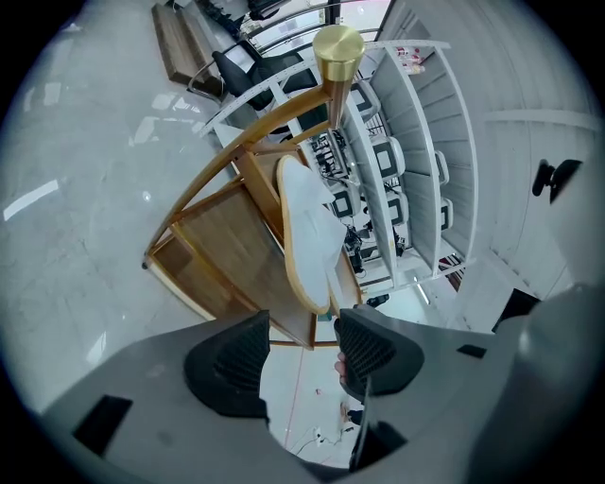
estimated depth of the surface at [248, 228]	42.8 cm
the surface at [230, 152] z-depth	13.4 cm
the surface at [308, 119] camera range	88.8 cm
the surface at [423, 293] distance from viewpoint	383.9 cm
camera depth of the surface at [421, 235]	127.5 cm
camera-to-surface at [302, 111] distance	11.8 cm
